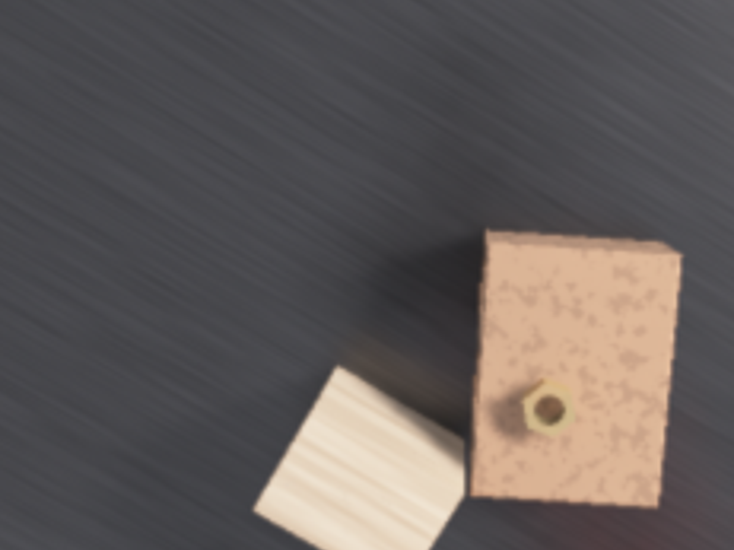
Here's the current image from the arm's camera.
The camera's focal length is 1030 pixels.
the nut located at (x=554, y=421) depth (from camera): 27.1 cm.
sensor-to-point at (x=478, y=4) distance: 29.0 cm.
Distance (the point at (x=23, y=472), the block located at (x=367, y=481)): 11.8 cm.
